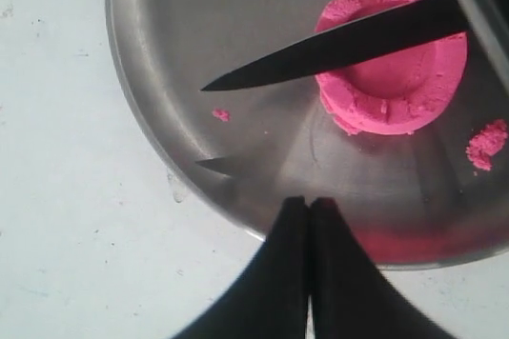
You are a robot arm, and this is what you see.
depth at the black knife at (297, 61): 16.5 cm
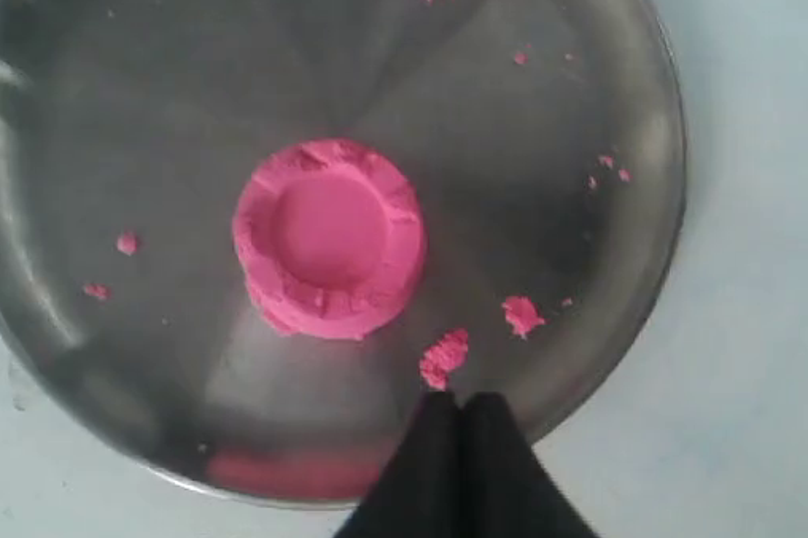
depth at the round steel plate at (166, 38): 30.3 cm
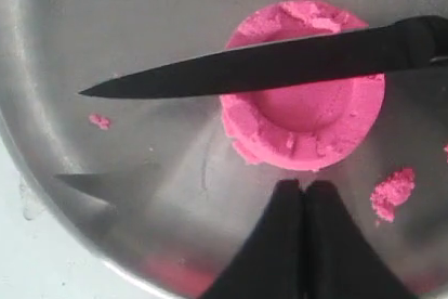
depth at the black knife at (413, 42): 17.4 cm
